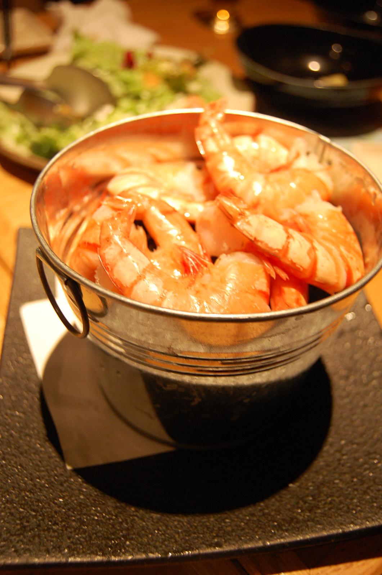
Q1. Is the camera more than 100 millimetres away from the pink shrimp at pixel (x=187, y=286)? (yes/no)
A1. yes

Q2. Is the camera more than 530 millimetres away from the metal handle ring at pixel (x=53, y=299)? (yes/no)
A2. no

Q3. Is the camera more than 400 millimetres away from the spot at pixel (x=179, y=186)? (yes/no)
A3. no

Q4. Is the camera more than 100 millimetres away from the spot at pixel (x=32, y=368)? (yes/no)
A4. yes

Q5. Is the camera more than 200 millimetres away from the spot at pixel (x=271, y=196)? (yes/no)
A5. yes

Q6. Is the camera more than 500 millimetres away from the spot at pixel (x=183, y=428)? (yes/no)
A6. no

